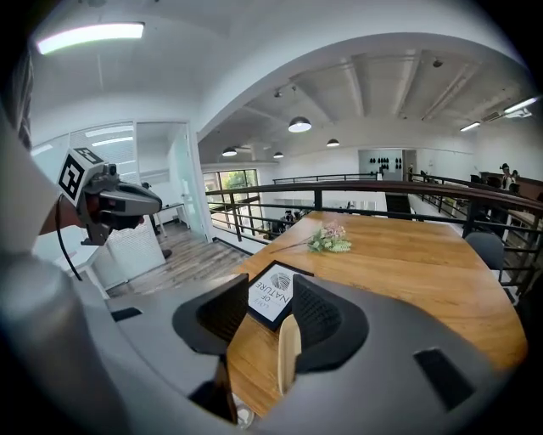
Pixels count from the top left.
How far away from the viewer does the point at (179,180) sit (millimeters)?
2672 millimeters
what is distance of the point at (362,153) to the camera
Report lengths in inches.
199.1 inches
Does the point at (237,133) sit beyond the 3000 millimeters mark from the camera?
Yes
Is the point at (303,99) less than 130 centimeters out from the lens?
No
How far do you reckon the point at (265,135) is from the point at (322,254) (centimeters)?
664.2 centimeters
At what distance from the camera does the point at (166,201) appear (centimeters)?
400.4 centimeters
